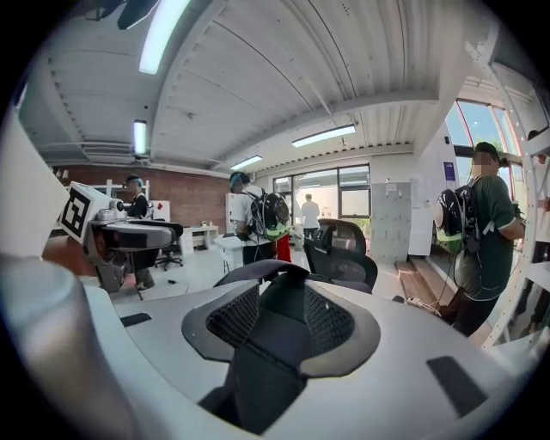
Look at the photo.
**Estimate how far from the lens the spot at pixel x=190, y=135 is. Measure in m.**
2.24 m

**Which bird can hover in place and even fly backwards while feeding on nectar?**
A hummingbird

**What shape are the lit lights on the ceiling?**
Long, narrow rectangles

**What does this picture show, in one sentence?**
A fisheye view over a gripper shows several people standing or working in a bright indoor workspace with office chairs, strip lights and large windows.

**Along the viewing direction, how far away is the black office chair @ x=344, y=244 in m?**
0.57 m

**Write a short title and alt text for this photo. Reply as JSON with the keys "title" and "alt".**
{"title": "Busy Workspace Through a Fisheye Lens", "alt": "Wide-angle view from a gripper of a bright room with several people, some wearing backpacks, along with chairs and large windows."}

